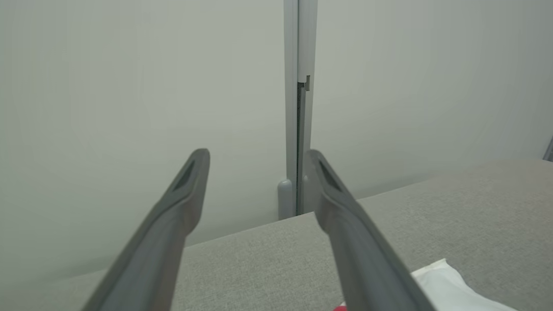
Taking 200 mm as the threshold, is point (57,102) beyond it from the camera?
Yes
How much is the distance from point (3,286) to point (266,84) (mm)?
It comes to 743 mm.
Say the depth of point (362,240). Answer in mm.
I'd say 69 mm.
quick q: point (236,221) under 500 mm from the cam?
No
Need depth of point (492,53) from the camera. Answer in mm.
Point (492,53) sits about 650 mm away.
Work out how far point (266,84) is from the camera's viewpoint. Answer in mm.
509 mm or so.
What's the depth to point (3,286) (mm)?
About 516 mm.
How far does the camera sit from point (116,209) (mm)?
The depth is 525 mm.
